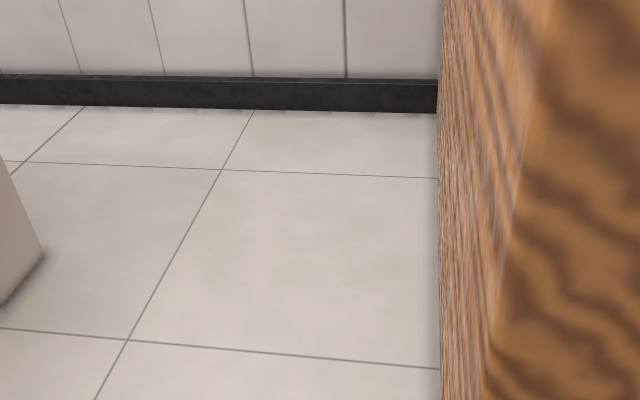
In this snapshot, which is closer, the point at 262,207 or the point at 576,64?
the point at 576,64

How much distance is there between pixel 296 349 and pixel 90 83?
1294 millimetres

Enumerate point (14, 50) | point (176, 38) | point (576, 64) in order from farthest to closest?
point (14, 50) → point (176, 38) → point (576, 64)

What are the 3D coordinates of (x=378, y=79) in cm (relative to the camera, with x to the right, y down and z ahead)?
(18.0, -37.1, 174.7)

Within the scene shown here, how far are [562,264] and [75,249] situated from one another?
47.49 inches

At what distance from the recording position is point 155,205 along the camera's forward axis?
4.716 ft

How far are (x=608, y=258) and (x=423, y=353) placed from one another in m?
0.725

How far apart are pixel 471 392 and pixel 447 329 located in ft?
1.093

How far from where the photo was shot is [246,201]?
1429mm

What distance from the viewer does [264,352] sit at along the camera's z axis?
103.6 cm

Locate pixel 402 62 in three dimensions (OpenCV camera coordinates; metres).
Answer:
(0.249, -0.415, 1.715)

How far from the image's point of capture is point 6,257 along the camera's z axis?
3.848 ft

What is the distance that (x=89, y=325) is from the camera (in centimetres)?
111.5

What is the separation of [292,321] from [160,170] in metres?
0.694

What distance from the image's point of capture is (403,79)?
5.698 ft

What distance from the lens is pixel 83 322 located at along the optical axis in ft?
3.681

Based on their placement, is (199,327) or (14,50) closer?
(199,327)

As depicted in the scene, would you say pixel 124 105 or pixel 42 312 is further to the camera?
pixel 124 105

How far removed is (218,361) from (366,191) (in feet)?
1.960

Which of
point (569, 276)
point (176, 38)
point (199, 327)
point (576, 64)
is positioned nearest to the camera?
point (576, 64)

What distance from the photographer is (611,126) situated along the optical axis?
0.283 m

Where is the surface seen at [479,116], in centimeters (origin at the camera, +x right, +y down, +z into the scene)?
(15.0, -7.9, 53.5)

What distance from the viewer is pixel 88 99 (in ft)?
6.315
